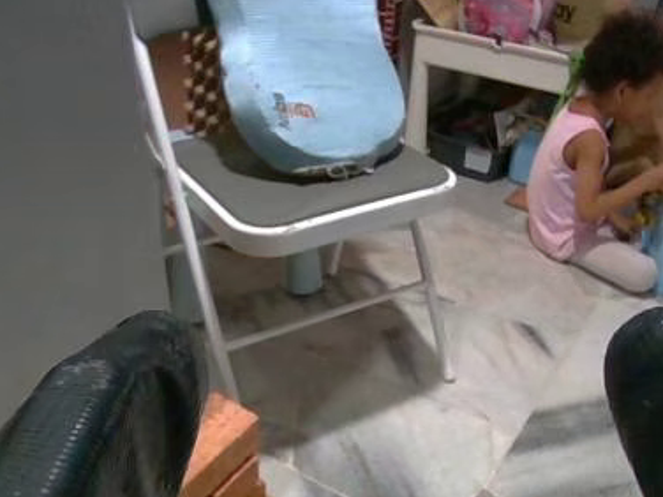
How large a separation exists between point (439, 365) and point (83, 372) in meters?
1.31

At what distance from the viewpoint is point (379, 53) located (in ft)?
3.82

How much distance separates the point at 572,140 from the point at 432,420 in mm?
736

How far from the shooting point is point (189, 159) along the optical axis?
1136mm

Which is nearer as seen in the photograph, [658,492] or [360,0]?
[658,492]

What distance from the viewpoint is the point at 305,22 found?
3.647 feet

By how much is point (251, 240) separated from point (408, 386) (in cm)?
49.0

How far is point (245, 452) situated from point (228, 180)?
0.40 metres

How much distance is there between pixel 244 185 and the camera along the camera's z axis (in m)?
1.07

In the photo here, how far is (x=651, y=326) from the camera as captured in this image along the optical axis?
90mm

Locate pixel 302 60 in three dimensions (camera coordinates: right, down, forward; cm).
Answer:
(-4.2, -27.4, 109.4)

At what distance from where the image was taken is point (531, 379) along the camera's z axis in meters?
1.33

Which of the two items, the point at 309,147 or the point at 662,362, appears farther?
the point at 309,147

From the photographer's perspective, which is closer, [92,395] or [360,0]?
[92,395]

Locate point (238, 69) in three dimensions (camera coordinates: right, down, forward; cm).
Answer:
(-13.1, -25.1, 105.7)

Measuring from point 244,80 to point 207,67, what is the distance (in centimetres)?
41.9

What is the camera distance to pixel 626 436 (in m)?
0.10

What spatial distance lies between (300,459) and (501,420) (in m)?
0.36

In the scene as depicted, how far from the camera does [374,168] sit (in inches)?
44.41

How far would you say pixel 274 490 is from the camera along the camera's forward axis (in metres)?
1.09

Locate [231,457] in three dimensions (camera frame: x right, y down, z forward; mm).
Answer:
(-132, 279, 939)
